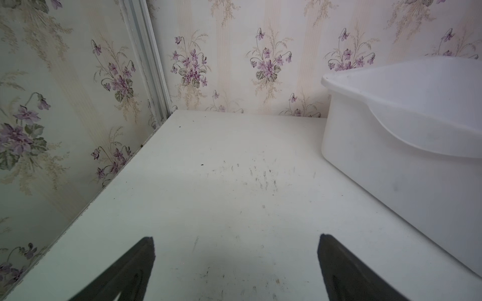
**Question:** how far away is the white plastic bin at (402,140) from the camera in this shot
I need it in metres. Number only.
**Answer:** 0.195

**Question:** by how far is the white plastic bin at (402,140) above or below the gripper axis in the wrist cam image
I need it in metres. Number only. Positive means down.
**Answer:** -0.008

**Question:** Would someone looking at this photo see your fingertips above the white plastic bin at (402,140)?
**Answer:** no

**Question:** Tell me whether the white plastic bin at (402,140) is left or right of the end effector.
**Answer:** right

